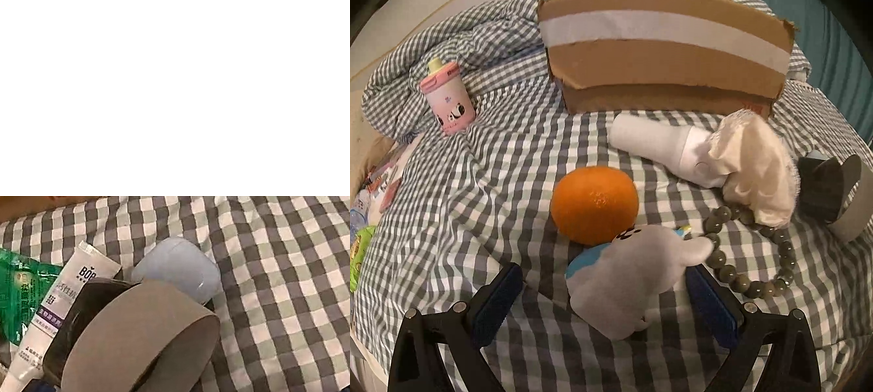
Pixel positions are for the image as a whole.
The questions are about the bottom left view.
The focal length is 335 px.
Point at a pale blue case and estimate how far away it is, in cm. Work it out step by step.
Position in the image: (179, 270)
Edges: (145, 255), (220, 279)
Apparent size = √((220 - 145)² + (279 - 255)²) = 79 px
Physical size ≈ 4.7 cm
Distance from the camera = focal length · physical size / apparent size = 335 · 4.7 / 79 = 19.9 cm
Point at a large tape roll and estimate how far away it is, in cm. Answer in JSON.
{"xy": [139, 357], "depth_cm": 11.7}
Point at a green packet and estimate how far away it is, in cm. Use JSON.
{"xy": [8, 287], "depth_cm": 18.9}
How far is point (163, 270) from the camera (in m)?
0.192
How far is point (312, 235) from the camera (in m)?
0.202
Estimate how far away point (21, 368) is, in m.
0.176
